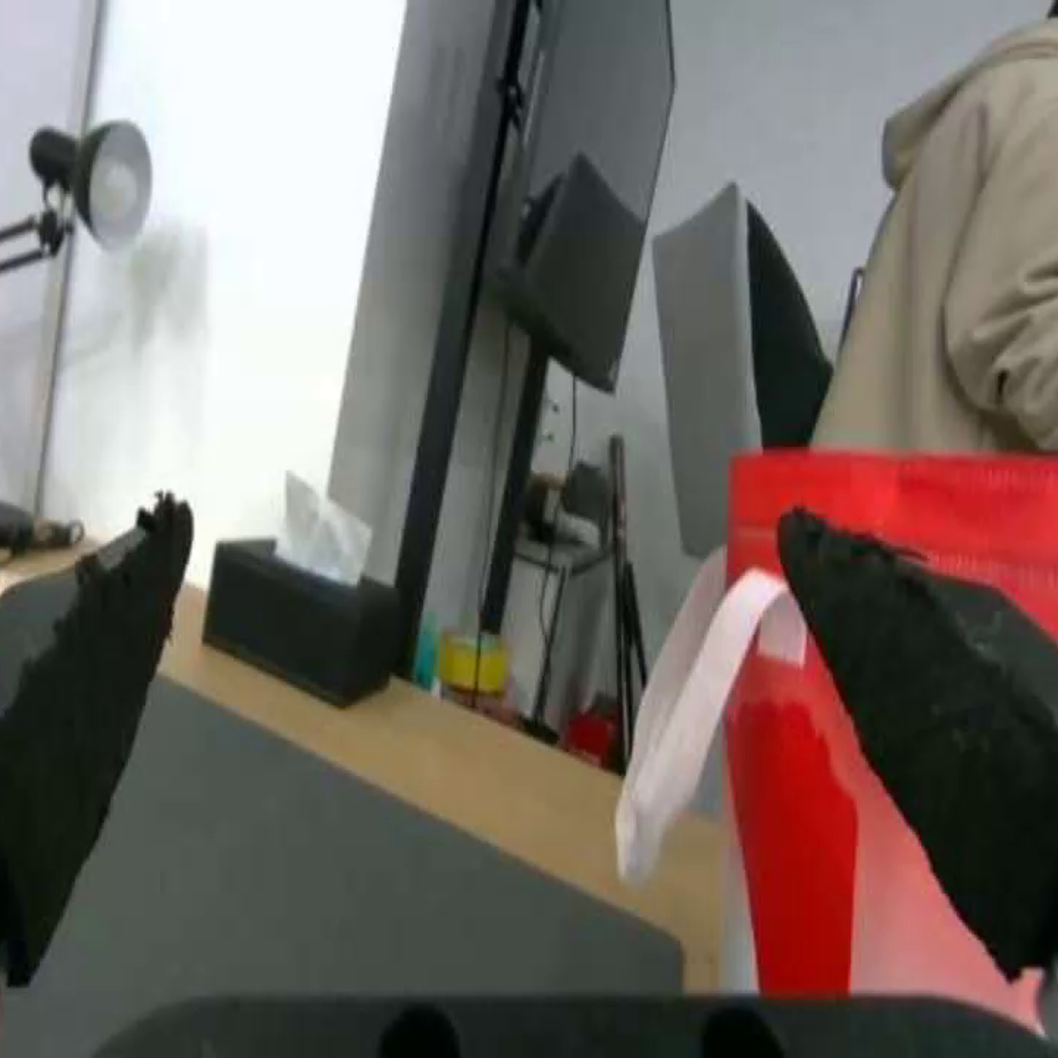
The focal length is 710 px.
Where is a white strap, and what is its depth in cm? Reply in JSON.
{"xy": [656, 798], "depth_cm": 28.8}
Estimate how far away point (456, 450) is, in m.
1.257
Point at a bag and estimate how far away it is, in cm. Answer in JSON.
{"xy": [847, 905], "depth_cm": 22.4}
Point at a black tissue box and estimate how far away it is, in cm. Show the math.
Location: (318, 634)
Edges: (210, 586), (395, 658)
Apparent span = √((395 - 210)² + (658 - 586)²) = 199 px
Physical span ≈ 23.2 cm
Distance from the camera = focal length · physical span / apparent span = 710 · 23.2 / 199 = 82.8 cm
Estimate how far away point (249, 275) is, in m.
1.021
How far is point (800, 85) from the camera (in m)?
2.745
